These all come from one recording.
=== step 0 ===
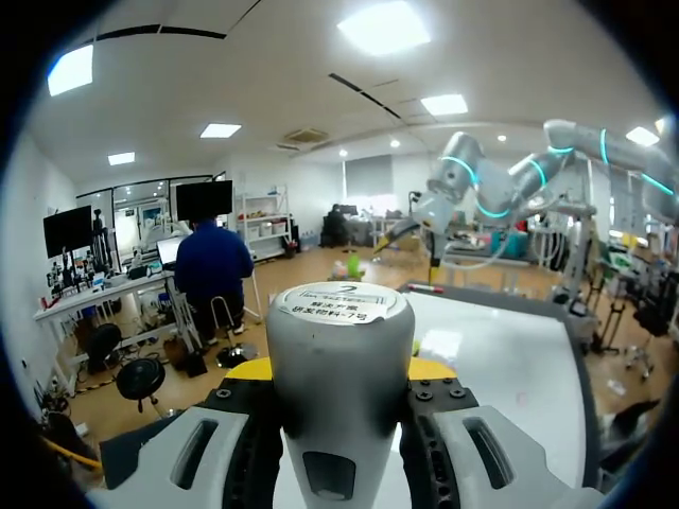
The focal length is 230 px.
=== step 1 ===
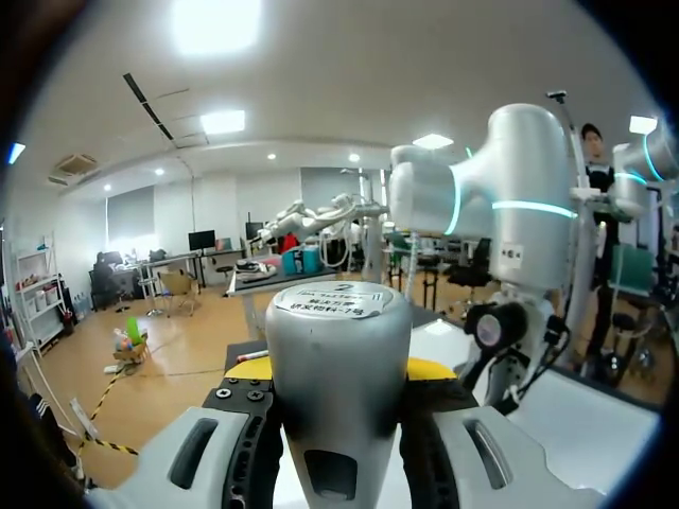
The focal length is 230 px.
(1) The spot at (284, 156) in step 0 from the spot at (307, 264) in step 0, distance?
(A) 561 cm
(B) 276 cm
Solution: B
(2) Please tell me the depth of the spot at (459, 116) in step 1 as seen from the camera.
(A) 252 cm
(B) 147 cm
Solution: A
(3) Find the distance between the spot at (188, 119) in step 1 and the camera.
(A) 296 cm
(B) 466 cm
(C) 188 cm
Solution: C
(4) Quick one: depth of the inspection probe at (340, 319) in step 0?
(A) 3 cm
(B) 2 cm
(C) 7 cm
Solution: C
